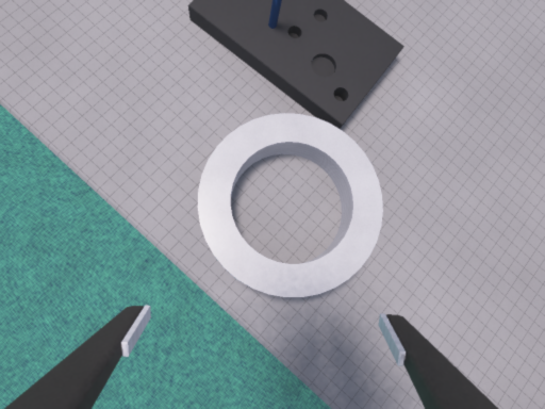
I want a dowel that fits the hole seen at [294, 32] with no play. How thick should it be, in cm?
1.0 cm
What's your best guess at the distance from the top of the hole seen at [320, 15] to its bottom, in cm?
0.6 cm
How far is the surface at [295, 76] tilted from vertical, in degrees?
90°
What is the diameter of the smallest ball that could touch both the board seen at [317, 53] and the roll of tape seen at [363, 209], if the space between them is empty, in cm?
0.9 cm
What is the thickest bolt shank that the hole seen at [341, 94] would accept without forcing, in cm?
1.0 cm
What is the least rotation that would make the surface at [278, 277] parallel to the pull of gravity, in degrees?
90°
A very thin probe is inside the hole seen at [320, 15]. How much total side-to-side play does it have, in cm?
1.0 cm
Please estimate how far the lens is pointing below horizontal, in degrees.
77°
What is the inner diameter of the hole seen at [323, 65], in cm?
1.8 cm
